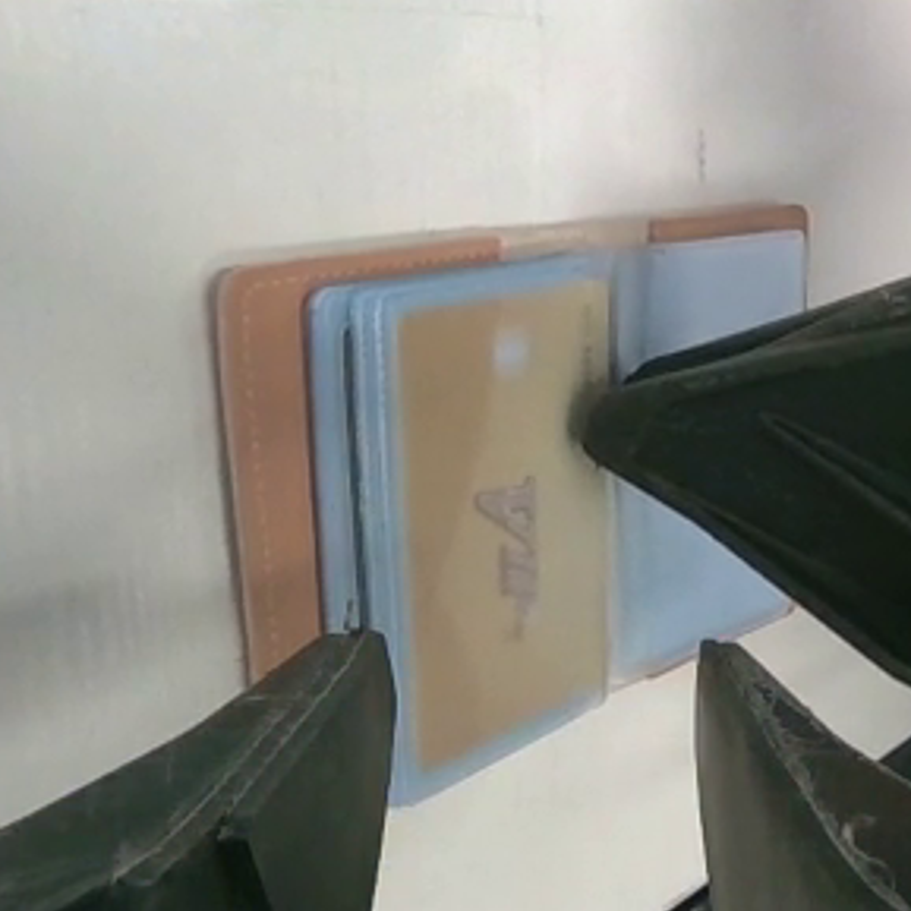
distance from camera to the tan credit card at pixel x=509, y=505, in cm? 23.9
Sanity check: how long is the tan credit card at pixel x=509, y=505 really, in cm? 9.1
